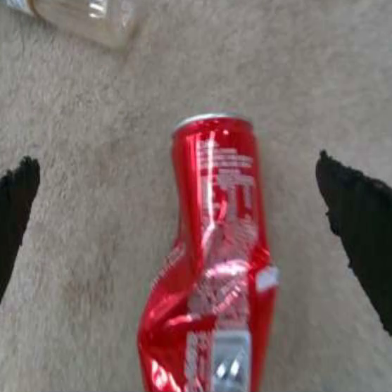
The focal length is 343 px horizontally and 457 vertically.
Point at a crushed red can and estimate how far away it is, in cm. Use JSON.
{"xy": [215, 249], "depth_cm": 18.8}
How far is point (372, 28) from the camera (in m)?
0.233
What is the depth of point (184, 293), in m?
0.191
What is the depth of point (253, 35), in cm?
25.3
